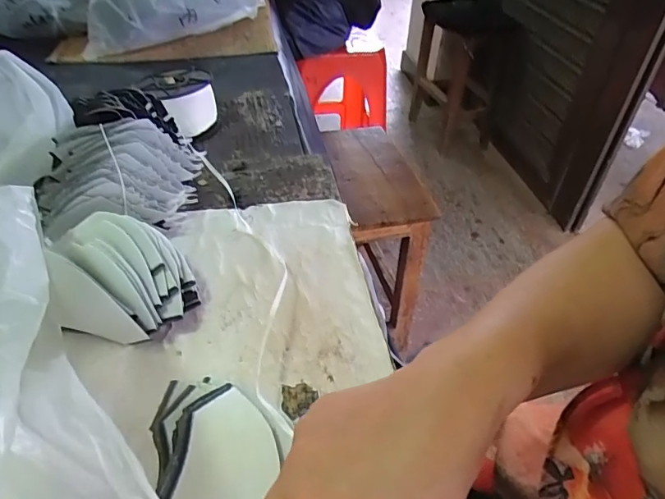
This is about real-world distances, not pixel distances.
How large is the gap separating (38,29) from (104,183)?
66.5 centimetres

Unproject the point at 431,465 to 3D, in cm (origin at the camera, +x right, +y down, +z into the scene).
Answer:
(4.2, 9.2, 21.1)

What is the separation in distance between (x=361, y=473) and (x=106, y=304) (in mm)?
209

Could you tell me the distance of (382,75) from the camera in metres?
1.66

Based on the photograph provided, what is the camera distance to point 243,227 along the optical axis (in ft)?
1.52

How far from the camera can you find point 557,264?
30.4cm

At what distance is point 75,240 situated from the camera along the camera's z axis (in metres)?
0.35

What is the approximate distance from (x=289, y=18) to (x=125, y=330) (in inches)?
48.07

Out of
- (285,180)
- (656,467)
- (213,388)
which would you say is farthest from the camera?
(285,180)

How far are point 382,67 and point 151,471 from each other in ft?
5.05

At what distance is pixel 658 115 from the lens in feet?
6.72

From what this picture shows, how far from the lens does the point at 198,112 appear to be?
0.59m

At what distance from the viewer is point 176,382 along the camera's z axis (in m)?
0.33

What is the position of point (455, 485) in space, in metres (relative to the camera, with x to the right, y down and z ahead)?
(0.052, 0.100, 0.211)

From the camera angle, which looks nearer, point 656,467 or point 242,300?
point 656,467

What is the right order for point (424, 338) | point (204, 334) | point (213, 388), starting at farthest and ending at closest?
point (424, 338), point (204, 334), point (213, 388)

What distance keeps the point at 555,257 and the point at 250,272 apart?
23.3 cm

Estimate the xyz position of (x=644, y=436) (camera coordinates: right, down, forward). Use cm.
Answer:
(17.1, 10.2, 27.2)

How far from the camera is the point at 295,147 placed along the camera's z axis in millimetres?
584

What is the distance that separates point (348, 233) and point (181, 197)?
0.511 ft

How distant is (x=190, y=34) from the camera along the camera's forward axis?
879 mm

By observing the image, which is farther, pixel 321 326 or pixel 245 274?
pixel 245 274

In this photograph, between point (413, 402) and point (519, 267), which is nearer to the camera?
point (413, 402)
